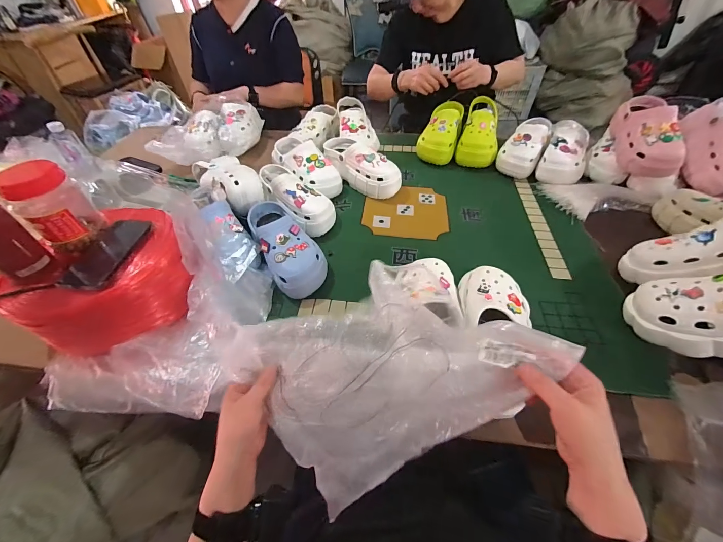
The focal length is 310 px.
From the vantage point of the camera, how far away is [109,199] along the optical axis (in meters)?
0.734

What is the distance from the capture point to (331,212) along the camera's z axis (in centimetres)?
74.0

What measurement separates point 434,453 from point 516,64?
1.305m

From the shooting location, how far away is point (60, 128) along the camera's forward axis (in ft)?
2.638

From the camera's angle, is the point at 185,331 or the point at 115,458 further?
the point at 115,458

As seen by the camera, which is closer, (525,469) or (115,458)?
(525,469)

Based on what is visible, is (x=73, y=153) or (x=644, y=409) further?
(x=73, y=153)

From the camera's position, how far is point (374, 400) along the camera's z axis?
370mm

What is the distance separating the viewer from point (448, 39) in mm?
1134

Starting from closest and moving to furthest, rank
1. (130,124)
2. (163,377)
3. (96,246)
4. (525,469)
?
1. (525,469)
2. (163,377)
3. (96,246)
4. (130,124)

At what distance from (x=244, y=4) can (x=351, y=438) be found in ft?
4.836

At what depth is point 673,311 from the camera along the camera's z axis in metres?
0.500

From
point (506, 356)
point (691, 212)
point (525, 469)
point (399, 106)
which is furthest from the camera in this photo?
point (399, 106)

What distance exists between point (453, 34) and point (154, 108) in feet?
4.127

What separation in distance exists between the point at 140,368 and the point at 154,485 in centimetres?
64.4

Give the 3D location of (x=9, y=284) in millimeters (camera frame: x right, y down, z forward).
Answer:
(-567, 22, 495)

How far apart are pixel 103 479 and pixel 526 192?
1.385m

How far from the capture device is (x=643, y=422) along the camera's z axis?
1.544 feet

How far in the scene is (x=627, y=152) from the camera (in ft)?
2.636

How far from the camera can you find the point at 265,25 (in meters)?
1.128

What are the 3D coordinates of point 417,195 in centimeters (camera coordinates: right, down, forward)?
(15.5, -21.0, 85.7)

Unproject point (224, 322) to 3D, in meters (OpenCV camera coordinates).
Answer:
(-0.216, 0.081, 0.485)

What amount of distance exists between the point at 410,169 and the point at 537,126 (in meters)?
0.389
